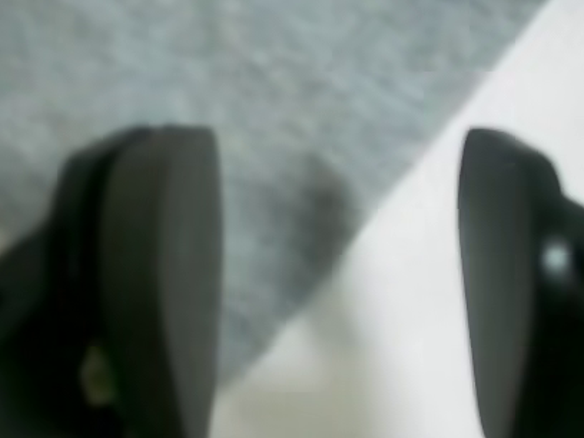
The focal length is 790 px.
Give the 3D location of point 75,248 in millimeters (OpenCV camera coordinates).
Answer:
(-24, 3, 87)

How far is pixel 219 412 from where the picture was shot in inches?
6.37

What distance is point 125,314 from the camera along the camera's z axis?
84 mm

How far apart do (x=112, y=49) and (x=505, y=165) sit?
0.110 metres

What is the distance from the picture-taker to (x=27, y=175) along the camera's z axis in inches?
6.83

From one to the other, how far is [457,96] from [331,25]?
0.103ft

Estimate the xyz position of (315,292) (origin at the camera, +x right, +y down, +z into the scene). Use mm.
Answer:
(5, 15, 163)

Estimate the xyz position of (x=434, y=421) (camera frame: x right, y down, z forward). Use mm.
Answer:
(29, 41, 156)

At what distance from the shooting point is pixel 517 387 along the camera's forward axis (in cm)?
8.5

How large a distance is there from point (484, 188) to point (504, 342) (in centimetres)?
2.1

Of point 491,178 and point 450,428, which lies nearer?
point 491,178

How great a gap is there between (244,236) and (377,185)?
30mm

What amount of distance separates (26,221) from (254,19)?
66mm

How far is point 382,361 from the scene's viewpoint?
15.9 cm

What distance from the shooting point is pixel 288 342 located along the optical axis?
0.532ft

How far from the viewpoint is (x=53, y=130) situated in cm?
17.4

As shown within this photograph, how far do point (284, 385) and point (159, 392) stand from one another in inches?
3.02

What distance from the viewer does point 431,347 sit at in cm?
15.8

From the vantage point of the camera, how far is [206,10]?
6.88 inches
